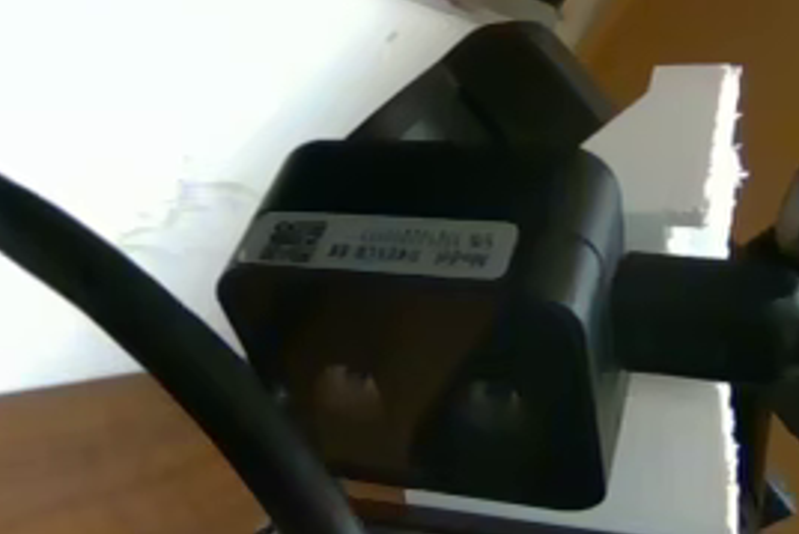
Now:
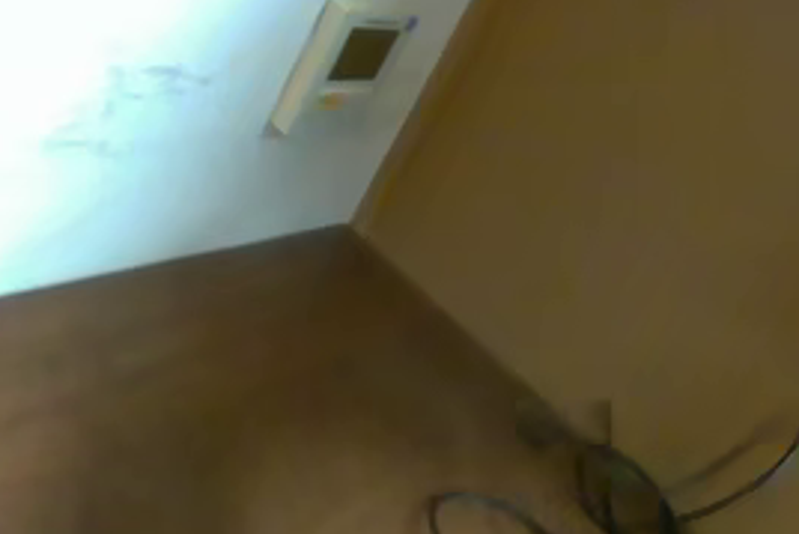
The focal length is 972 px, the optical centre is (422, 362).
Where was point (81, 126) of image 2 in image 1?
[146, 232]
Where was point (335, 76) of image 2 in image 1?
hidden
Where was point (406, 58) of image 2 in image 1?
hidden
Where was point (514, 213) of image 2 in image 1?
hidden
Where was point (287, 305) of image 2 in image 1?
hidden
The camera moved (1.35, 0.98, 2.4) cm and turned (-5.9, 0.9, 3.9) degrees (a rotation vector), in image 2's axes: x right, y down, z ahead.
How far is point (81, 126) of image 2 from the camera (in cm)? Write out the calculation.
Match in image 1: (146, 232)
Lens distortion: small
Without the rotation = (146, 232) rotated by (5.9, -0.9, -3.9) degrees = (112, 148)
Disparity in x = 112 - 81 = 31 px
Pixels from centre = 112 - 422 = -310 px
Depth = (focal length * move right - pixels from centre * move ahead) / disparity = (972 * 1.35 - (-310) * 2.4) / 31 = (1312.2 - (-744)) / 31 = 2056.2 / 31 = 66.3 cm
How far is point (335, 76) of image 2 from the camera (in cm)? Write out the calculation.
Match in image 1: hidden, so can't triangulate
Depth by eye ≈ 84.0 cm
